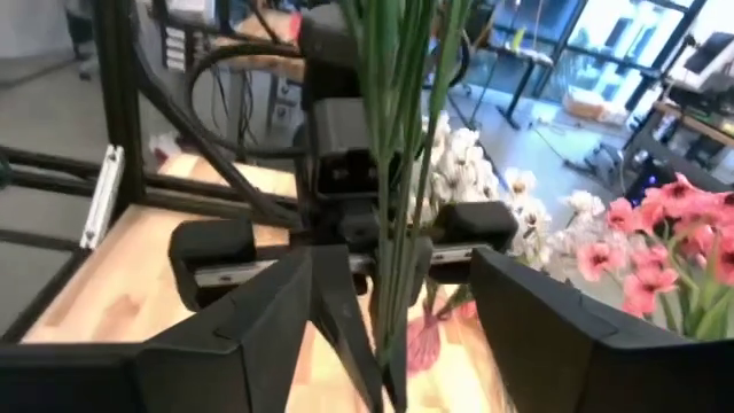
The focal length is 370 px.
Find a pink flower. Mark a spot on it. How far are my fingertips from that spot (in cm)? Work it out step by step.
Where the fingertips would meet: pixel (401, 266), depth ≈ 10.9 cm
Pink flower: pixel (600, 257), depth ≈ 29.0 cm
Forward = object depth - fingertip depth = 29.0 - 10.9 = 18.1 cm
Right of the fingertips ≈ 17.4 cm
Down from the fingertips ≈ 2.4 cm
Distance = √(forward² + right² + down²) = √(18.1² + 17.4² + 2.4²) = 25.2 cm
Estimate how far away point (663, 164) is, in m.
2.870
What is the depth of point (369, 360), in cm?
16.2
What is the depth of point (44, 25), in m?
2.674
